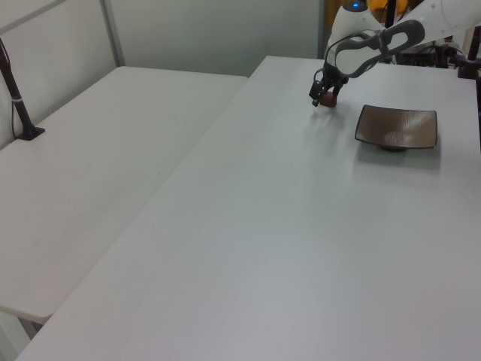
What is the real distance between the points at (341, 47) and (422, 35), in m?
0.215
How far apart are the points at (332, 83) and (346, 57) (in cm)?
23.4
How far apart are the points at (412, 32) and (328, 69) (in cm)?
35.0
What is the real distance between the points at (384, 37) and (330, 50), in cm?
24.1
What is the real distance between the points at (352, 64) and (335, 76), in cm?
19.8
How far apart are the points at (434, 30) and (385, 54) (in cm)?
12.4
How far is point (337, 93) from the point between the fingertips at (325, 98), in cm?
4.6
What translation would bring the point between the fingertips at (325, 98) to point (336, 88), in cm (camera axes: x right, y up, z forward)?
3.7, 3.5, -0.2
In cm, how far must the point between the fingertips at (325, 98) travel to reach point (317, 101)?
5.3
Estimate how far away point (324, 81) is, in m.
1.437
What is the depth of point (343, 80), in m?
1.516
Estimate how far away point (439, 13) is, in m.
1.044
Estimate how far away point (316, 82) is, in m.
1.428
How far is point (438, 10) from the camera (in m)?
1.044
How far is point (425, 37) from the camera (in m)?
1.084
